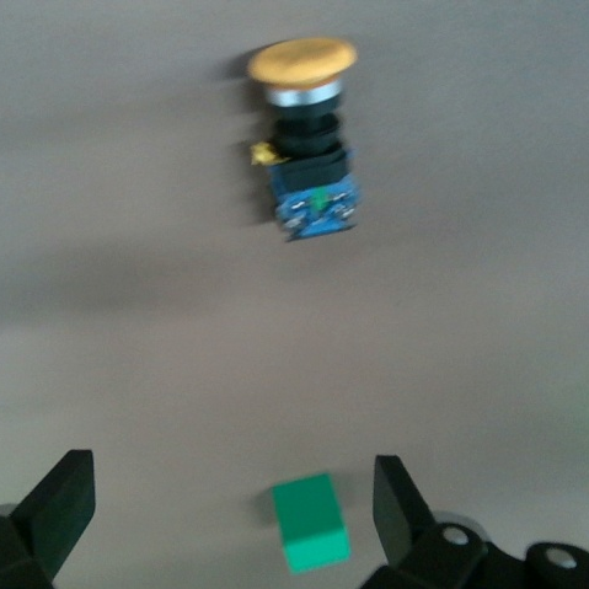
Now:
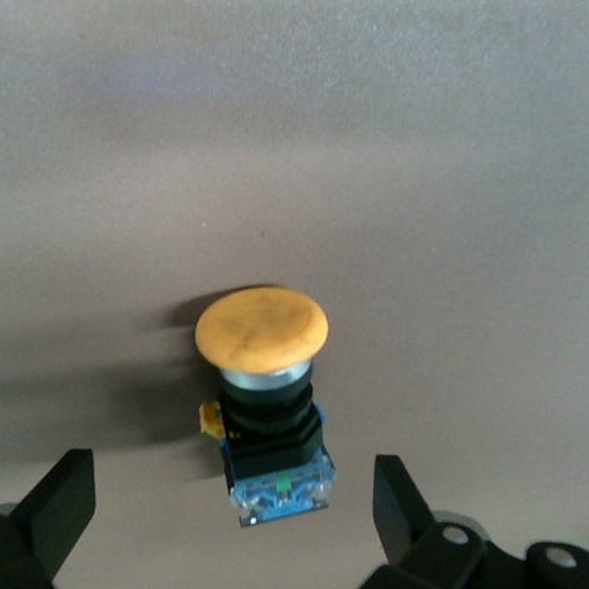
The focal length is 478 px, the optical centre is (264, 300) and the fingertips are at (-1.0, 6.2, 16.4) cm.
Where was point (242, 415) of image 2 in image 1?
[289, 136]
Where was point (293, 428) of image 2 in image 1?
[329, 148]
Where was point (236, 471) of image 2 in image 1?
[284, 185]
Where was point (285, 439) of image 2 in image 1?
[323, 156]
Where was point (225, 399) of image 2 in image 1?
[275, 130]
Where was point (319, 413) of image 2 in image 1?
[349, 146]
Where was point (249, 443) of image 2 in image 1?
[293, 160]
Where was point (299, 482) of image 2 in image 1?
[334, 201]
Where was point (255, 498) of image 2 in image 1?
[298, 216]
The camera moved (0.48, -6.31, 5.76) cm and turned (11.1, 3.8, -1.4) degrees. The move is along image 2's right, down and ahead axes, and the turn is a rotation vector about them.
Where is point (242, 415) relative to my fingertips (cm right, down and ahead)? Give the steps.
Match in image 1: (289, 136)
Lens distortion: small
Without the rotation = (289, 136) rotated by (-11.1, -3.8, 1.4) degrees = (259, 235)
Parallax in y = 235 - 415 = -180 px
Pixels from centre = 235 - 300 = -65 px
Depth = (focal length * move down - pixels from centre * move ahead) / parallax = (478 * (-6.31) - (-65) * 5.76) / (-180) = (-3016.18 - (-374.4)) / (-180) = -2641.78 / (-180) = 14.7 cm
Right of the camera = (x - centre x) * depth / focal length = (242 - 264) * 14.7 / 478 = -0.7 cm
Down from the camera = (y - centre y) * depth / focal length = (415 - 300) * 14.7 / 478 = 3.5 cm
Offset = (right, down, depth) - fingertips = (-0.7, 3.5, 14.7) - (-1.0, 6.2, 16.4) = (0.3, -2.7, -1.7) cm
If I closed now, would that point be between the fingertips? no
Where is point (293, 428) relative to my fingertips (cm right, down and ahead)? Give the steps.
Match in image 1: (329, 148)
Lens distortion: small
Without the rotation = (329, 148) rotated by (-11.1, -3.8, 1.4) degrees = (297, 247)
Parallax in y = 247 - 428 = -181 px
Pixels from centre = 247 - 300 = -53 px
Depth = (focal length * move down - pixels from centre * move ahead) / parallax = (478 * (-6.31) - (-53) * 5.76) / (-181) = (-3016.18 - (-305.28)) / (-181) = -2710.9 / (-181) = 15.0 cm
Right of the camera = (x - centre x) * depth / focal length = (293 - 264) * 15.0 / 478 = 0.9 cm
Down from the camera = (y - centre y) * depth / focal length = (428 - 300) * 15.0 / 478 = 4.0 cm
Offset = (right, down, depth) - fingertips = (0.9, 4.0, 15.0) - (-1.0, 6.2, 16.4) = (1.9, -2.2, -1.4) cm
If I closed now, would that point be between the fingertips? no
